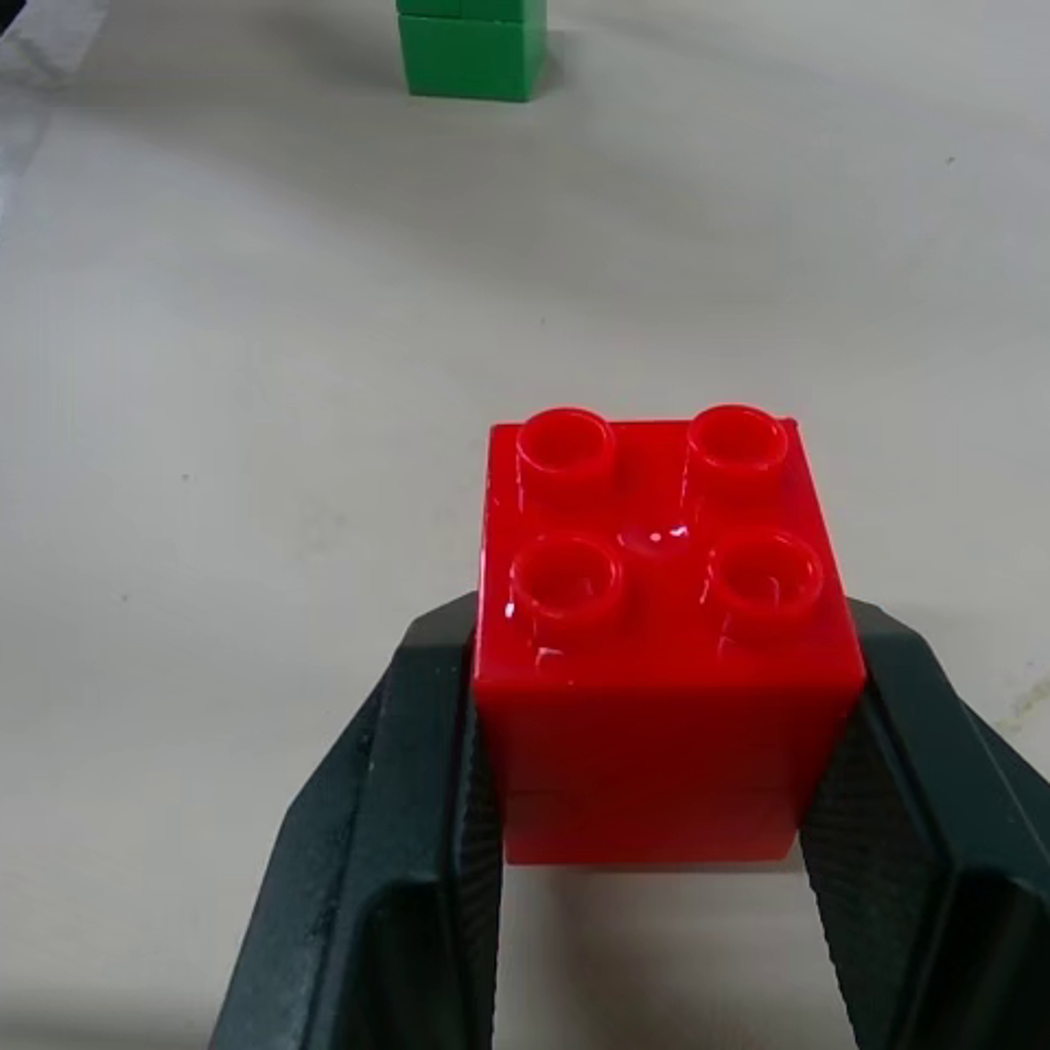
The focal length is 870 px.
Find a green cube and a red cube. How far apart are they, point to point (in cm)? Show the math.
Green cube: pixel (458, 55), depth ≈ 19.9 cm
Red cube: pixel (670, 661), depth ≈ 6.8 cm
Gap in the image plane ≈ 12.4 cm
Depth gap = 19.9 − 6.8 = 13.1 cm
Straight-line distance = √(gap in the image plane² + depth gap²) = √(12.4² + 13.1²) = 18.0 cm
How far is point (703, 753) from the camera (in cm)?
7.4
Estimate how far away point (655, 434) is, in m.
0.085
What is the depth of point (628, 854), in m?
0.087
